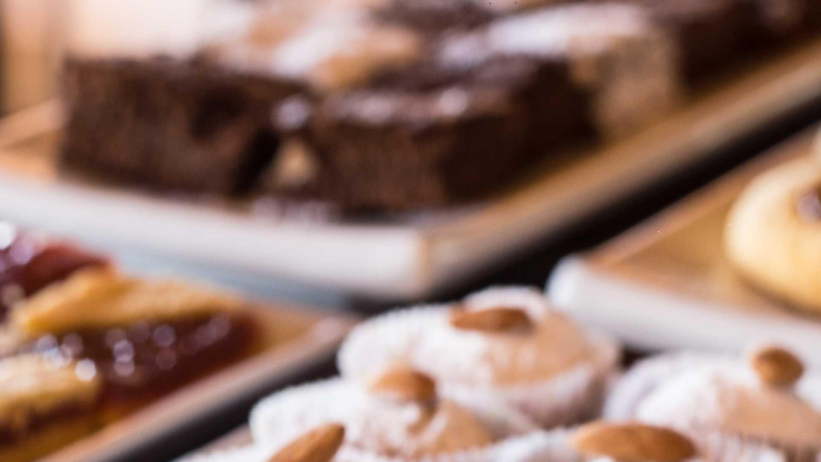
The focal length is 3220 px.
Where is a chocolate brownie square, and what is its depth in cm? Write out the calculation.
Position in the image: (168, 121)
Edges: (67, 113), (274, 135)
Apparent size = sqrt((274 - 67)^2 + (135 - 113)^2) = 208 px
True size ≈ 5.5 cm
Distance from the camera = focal length * true size / apparent size = 3220 * 5.5 / 208 = 85.1 cm
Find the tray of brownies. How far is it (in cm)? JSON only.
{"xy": [495, 80], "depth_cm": 84.8}
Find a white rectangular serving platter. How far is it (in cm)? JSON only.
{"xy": [466, 232], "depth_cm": 80.3}
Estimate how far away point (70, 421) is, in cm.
71.3
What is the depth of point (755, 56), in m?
0.940
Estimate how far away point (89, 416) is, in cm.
71.7
